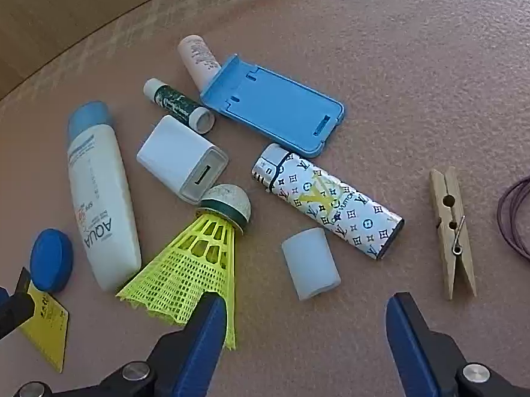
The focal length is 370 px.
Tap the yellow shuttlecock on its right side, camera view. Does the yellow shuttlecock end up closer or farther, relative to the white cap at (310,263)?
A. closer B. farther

B.

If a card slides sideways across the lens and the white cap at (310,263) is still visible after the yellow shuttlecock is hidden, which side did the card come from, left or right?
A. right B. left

B.

